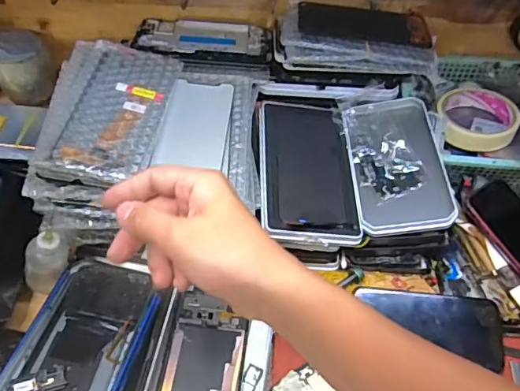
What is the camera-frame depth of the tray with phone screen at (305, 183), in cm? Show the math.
Edges: (310, 106), (310, 239)
Real size across the view ≈ 14.3 cm
Size in pixels = 239 − 106 = 133 px
Focal length ≈ 490 px
Distance from the camera = focal length × real size ÷ size in pixels = 490 × 14.3 ÷ 133 = 52.7 cm
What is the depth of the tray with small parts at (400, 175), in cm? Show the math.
Edges: (389, 100), (412, 233)
Real size across the view ≈ 14.5 cm
Size in pixels = √((412 − 389)² + (233 − 100)²) = 135 px
Distance from the camera = focal length × real size ÷ size in pixels = 490 × 14.5 ÷ 135 = 52.6 cm
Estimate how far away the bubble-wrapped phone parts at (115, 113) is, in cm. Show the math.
Edges: (127, 46), (82, 183)
Real size across the view ≈ 13.5 cm
Size in pixels = √((127 − 82)² + (183 − 46)²) = 144 px
Distance from the camera = focal length × real size ÷ size in pixels = 490 × 13.5 ÷ 144 = 45.9 cm
